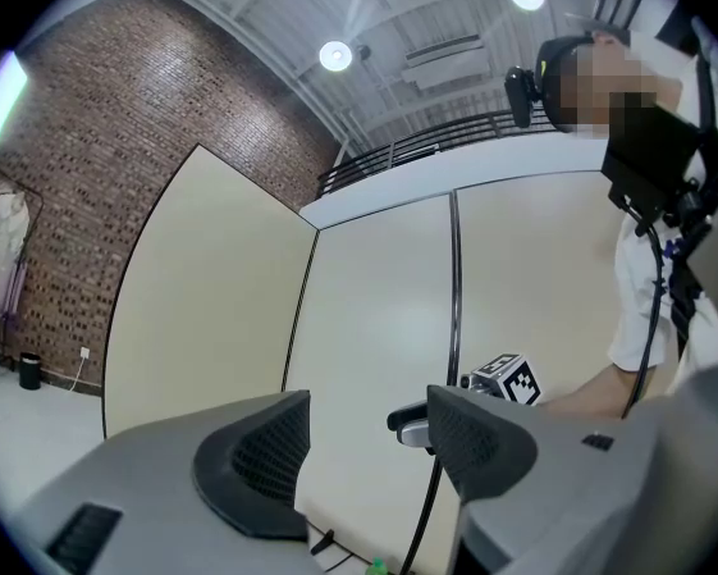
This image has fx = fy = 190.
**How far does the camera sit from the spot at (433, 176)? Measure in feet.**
I'd estimate 5.5 ft.

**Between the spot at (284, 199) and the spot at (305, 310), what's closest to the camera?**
The spot at (305, 310) is nearer the lens.

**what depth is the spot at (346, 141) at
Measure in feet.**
Roughly 13.0 ft.

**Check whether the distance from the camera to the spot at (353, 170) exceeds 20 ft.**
no

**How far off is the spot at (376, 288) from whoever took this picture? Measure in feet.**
The spot at (376, 288) sits about 2.9 ft away.

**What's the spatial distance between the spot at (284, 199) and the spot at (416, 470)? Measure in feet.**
Estimated: 11.1 ft.

